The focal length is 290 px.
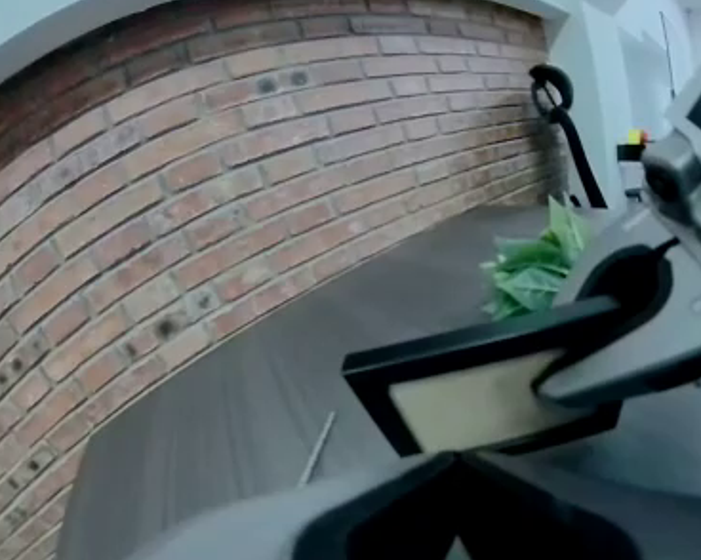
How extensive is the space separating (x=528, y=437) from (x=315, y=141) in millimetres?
666

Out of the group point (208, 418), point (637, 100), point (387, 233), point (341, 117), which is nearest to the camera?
point (208, 418)

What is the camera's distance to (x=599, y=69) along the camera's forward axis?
72.1 centimetres

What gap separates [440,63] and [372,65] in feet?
0.73

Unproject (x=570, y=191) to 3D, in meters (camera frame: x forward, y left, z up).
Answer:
(1.049, -0.970, 0.445)

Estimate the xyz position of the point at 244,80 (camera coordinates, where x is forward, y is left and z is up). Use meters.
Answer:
(0.555, 0.234, 0.402)

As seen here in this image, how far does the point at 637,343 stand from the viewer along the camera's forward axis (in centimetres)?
7.5

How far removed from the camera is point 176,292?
1.889 ft

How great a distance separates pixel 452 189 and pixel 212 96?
632mm

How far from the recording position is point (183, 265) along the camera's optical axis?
0.58 meters

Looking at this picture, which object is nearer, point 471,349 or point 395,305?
point 471,349

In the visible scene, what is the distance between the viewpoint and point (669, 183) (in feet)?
0.21

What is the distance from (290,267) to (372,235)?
0.697ft

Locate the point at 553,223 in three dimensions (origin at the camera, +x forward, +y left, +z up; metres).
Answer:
(0.269, -0.222, 0.070)

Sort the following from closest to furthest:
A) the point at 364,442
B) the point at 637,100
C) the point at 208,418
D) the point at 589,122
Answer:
the point at 364,442 → the point at 208,418 → the point at 589,122 → the point at 637,100

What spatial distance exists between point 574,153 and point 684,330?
2.612ft

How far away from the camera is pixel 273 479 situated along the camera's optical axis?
241 mm

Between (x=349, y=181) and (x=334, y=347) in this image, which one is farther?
(x=349, y=181)

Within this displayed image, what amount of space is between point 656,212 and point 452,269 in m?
0.41

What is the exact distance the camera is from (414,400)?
0.14 metres

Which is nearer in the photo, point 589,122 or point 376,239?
point 376,239

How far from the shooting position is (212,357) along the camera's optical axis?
0.57 m

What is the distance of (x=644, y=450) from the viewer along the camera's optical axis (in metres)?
0.11
